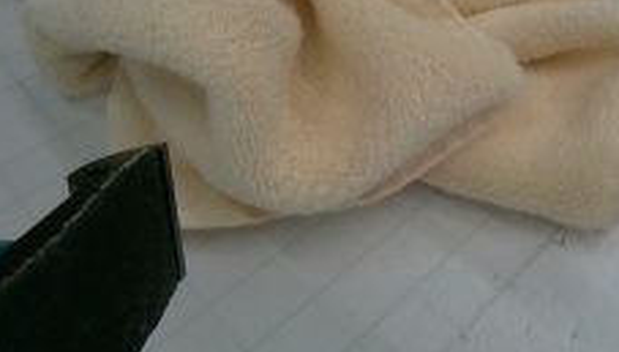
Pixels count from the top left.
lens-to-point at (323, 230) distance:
7.8 in
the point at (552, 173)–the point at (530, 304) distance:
1.6 in
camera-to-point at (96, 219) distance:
3.0 in
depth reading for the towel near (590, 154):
6.6 in
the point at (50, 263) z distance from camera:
2.7 in
